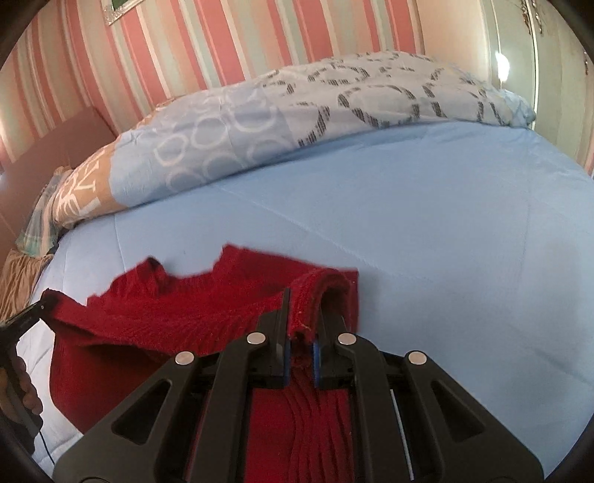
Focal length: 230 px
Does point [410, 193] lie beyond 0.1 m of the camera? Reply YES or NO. YES
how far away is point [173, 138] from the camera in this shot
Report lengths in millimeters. 429 mm
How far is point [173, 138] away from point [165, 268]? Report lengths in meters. 0.306 m
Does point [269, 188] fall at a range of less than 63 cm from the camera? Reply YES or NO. YES
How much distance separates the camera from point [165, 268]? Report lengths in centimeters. 30.7 cm
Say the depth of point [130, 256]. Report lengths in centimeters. 35.6 cm
